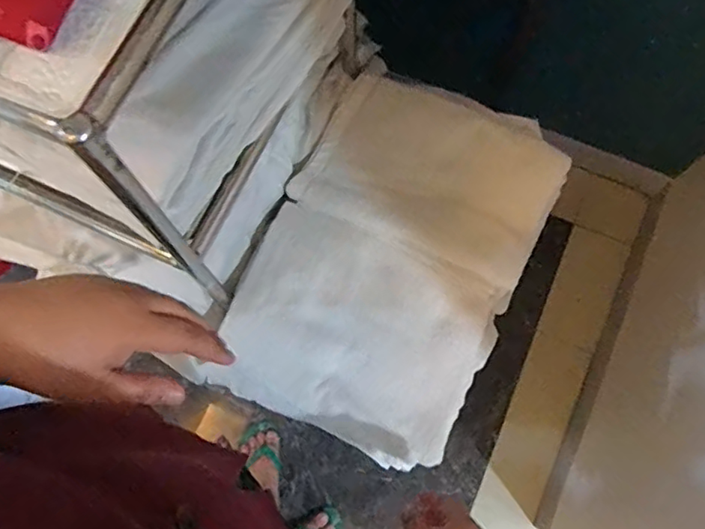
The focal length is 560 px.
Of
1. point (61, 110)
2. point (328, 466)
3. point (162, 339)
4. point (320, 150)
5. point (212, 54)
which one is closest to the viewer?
point (61, 110)

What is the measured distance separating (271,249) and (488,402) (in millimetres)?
799

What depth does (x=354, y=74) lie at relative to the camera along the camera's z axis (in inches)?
32.82

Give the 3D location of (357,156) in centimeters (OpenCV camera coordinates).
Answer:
(0.7, -15.1, 78.5)

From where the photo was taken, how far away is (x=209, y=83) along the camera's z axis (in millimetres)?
518

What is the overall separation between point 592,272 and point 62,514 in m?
1.403

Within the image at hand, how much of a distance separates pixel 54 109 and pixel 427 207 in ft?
1.691

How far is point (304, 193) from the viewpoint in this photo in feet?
2.515

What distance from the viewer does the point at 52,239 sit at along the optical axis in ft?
2.139

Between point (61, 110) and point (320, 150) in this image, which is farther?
point (320, 150)

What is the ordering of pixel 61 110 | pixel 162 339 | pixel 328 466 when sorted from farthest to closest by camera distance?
pixel 328 466
pixel 162 339
pixel 61 110

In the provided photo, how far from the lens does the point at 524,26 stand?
1043 millimetres

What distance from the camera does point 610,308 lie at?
144.0cm

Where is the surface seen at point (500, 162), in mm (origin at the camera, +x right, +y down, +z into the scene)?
(204, -141, 775)

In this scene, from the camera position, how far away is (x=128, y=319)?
0.378 m

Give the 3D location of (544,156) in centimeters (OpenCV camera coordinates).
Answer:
(26.3, -14.8, 76.6)

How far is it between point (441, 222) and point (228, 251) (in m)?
0.280

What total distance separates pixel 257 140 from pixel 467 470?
3.291ft

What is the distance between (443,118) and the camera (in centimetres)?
79.8

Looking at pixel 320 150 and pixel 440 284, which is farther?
pixel 320 150

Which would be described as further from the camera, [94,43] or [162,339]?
[162,339]

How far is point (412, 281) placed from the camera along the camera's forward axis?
0.716 meters

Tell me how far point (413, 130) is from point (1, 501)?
2.108ft
